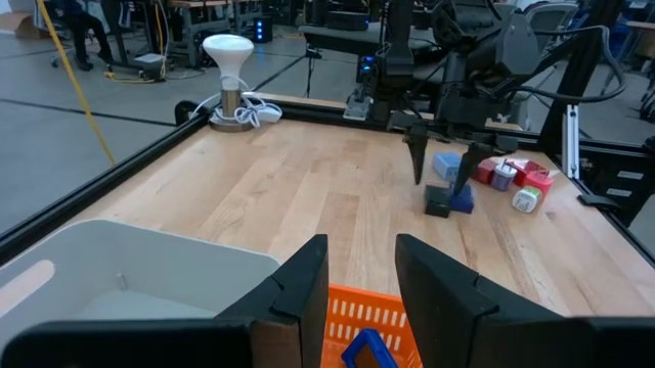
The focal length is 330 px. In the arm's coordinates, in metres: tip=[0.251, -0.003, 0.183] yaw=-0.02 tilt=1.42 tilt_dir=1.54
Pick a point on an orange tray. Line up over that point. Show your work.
Orange tray: at (360, 308)
Where the gripper would land: below the picture
Offset right in the picture ≈ 0.028 m
Offset up in the picture ≈ 0.106 m
Picture right, in the arm's axes = (cos(yaw), sin(yaw)) = (cos(-0.02), sin(-0.02)) = (1.000, -0.020)
Picture up, in the arm's axes = (-sin(yaw), cos(yaw)) = (0.020, 1.000)
Move = offset right · picture right + offset up · picture up = 0.028 · (1.000, -0.020) + 0.106 · (0.020, 1.000) = (0.030, 0.105) m
New position = tip + move = (0.251, -0.003) + (0.030, 0.105) = (0.281, 0.102) m
Distance to move = √(0.030² + 0.105²) = 0.109 m
Lined up before moving (within 0.02 m)? 0.109 ≥ 0.02, so no
